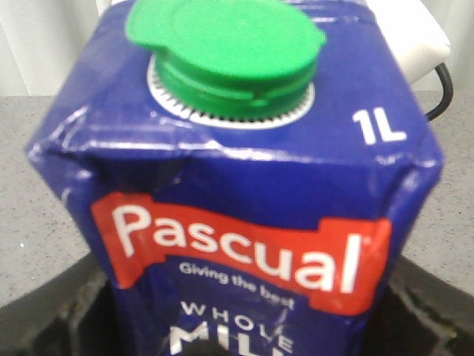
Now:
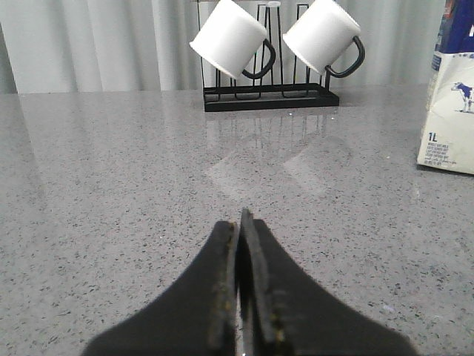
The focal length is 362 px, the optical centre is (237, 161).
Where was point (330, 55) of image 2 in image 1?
hidden
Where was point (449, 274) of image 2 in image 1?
out of view
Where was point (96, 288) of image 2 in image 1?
out of view
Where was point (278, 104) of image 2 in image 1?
hidden
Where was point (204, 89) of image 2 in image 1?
hidden
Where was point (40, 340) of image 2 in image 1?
out of view
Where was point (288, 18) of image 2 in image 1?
out of view
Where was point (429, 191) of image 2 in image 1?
out of view
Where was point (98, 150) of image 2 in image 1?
out of view
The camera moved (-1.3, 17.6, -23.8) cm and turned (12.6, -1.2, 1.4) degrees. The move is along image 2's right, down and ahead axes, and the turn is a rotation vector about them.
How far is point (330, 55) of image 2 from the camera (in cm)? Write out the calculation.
In image 1: hidden, so can't triangulate
Estimated depth ≈ 55.9 cm
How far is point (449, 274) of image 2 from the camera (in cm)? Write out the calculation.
In image 1: out of view, so can't triangulate
Estimated depth ≈ 22.9 cm
